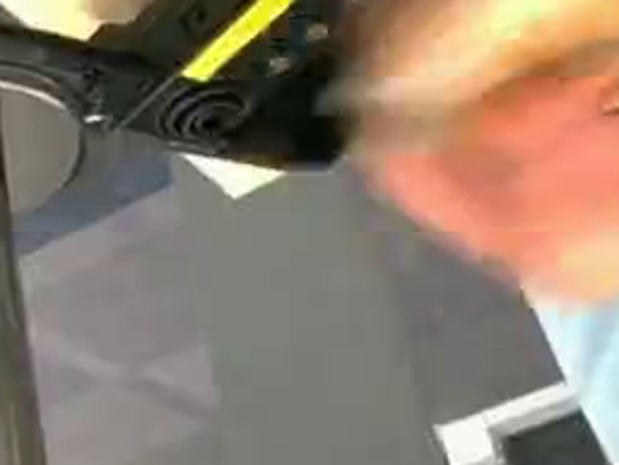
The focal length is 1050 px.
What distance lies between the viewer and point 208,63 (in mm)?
386

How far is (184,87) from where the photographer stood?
0.394m

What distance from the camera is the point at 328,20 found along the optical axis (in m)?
0.387

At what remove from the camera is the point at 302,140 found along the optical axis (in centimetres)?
46.6

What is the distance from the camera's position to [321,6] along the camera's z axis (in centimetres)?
37.8
